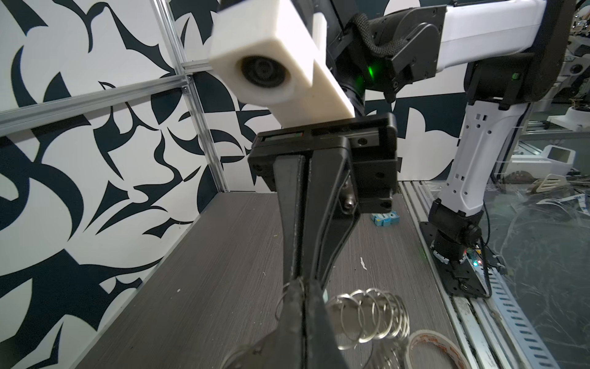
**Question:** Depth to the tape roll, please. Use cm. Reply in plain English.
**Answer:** 34.9 centimetres or so.

